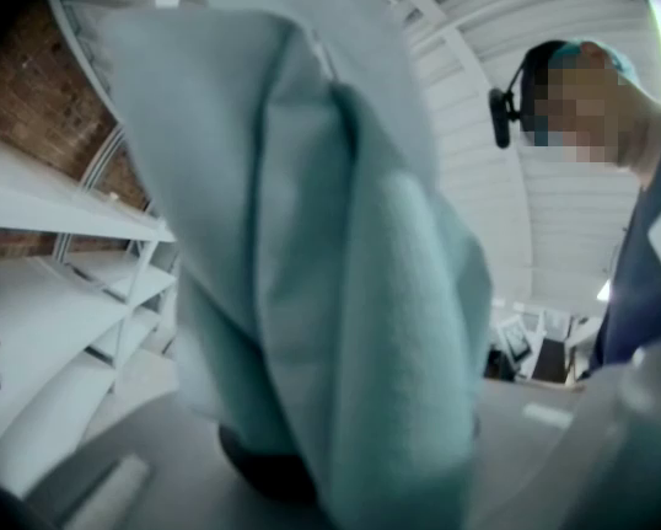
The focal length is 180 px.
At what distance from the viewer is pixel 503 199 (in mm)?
1430

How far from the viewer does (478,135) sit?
3.630ft

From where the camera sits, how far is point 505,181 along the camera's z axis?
1255mm

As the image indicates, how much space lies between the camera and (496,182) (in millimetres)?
1340
